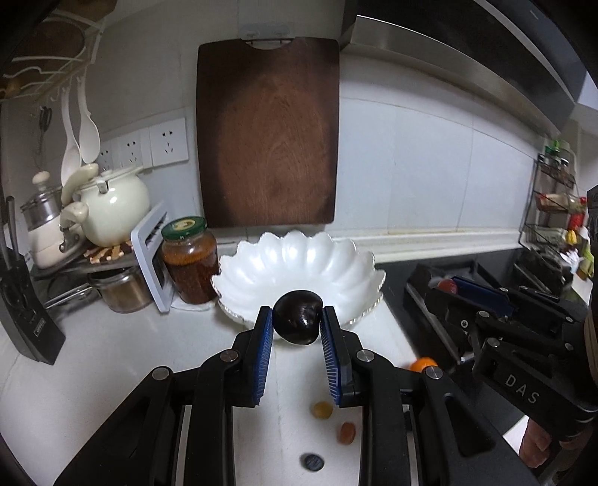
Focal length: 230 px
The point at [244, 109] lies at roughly 14 in from the camera.
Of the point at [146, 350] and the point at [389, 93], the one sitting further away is the point at [389, 93].
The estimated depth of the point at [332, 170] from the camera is 17 in.
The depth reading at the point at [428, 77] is 14 in.
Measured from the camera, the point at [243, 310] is 14 in away.
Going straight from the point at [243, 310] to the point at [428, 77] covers 25 in.
